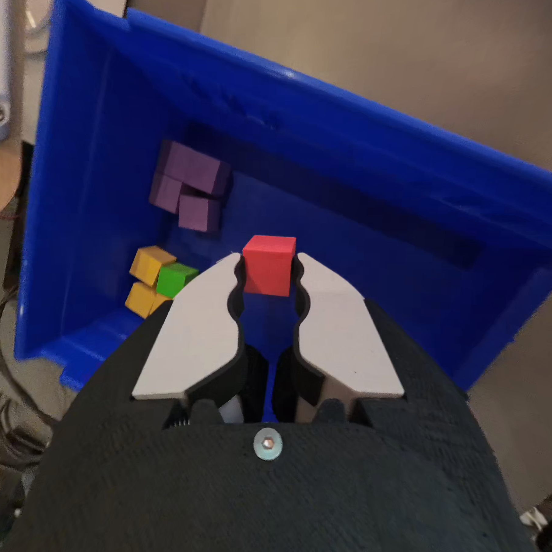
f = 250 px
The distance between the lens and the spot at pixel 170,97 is 17 cm.
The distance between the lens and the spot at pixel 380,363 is 7 cm.
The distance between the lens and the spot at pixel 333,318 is 9 cm.
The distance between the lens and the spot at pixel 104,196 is 17 cm.
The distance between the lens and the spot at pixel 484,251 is 19 cm.
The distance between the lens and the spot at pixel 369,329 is 8 cm.
